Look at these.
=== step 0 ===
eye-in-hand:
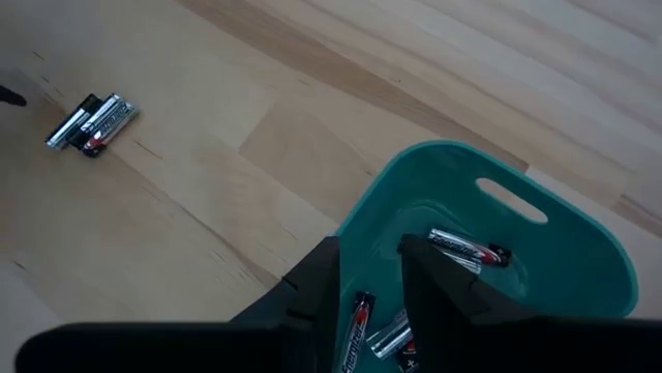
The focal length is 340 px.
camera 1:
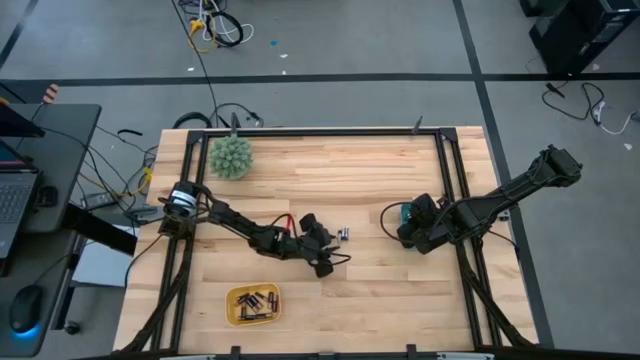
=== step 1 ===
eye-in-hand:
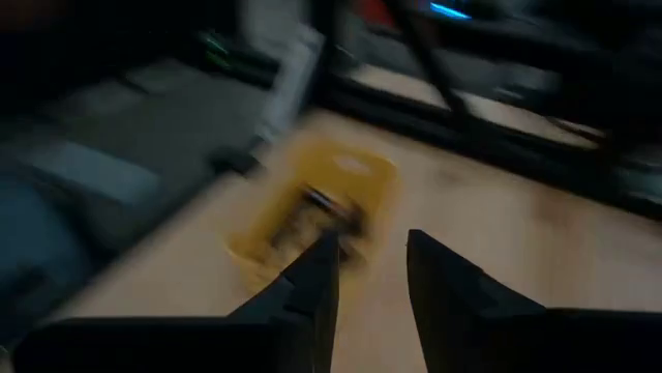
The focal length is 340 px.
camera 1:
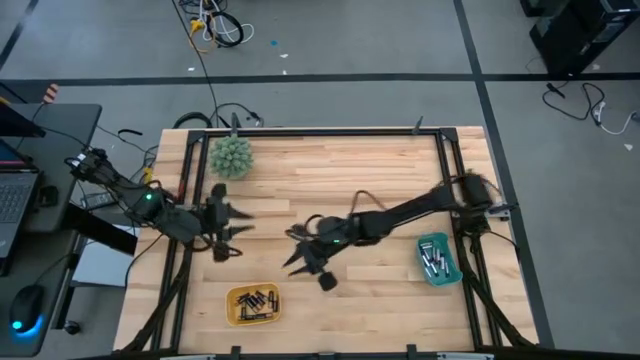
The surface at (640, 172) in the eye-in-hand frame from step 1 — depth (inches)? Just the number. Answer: 13.7
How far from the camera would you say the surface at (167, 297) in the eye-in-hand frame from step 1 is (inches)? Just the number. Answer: 10.5
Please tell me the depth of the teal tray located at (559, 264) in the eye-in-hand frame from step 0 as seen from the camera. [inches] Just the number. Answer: 6.0
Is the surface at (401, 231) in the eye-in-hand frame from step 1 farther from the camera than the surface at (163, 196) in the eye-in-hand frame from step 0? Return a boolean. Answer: true
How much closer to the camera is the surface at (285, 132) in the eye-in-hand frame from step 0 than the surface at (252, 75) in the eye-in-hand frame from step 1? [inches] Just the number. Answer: 14.1
